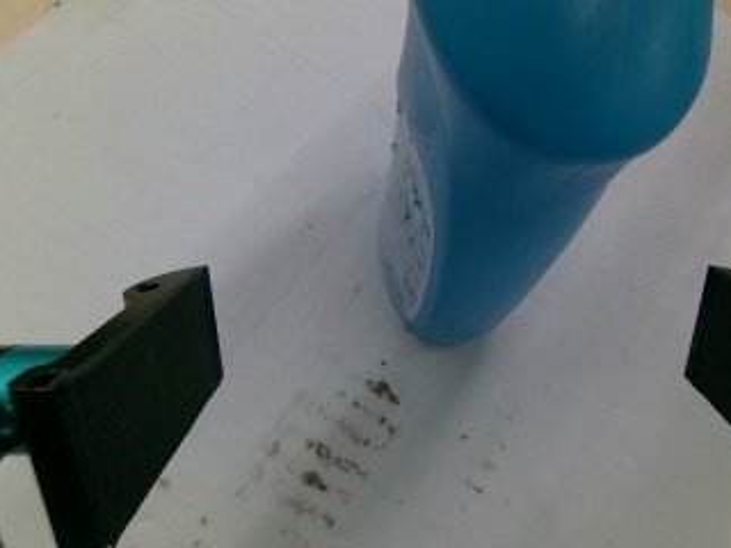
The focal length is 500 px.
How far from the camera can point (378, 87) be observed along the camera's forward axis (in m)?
0.267

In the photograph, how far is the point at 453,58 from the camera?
0.265 feet

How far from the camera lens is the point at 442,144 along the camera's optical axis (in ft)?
0.329

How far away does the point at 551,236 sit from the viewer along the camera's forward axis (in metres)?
0.115

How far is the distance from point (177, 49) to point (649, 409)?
0.298 metres

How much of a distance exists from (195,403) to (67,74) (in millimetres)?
248

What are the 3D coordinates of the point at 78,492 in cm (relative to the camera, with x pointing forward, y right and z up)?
(6.4, -3.5, -2.7)

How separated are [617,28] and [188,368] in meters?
0.090

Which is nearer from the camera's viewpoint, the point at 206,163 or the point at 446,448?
the point at 446,448

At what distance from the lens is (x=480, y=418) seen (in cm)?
21.1

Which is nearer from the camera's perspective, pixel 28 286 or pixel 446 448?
pixel 446 448

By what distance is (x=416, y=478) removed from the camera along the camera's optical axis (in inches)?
8.01

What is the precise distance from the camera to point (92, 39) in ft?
0.904

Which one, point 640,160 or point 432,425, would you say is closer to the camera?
point 432,425

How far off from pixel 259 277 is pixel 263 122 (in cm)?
8.4

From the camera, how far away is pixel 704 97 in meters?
0.267

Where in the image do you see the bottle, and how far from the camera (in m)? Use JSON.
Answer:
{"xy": [519, 172], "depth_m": 0.089}

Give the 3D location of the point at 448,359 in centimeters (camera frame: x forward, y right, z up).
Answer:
(21.9, 3.7, -3.8)
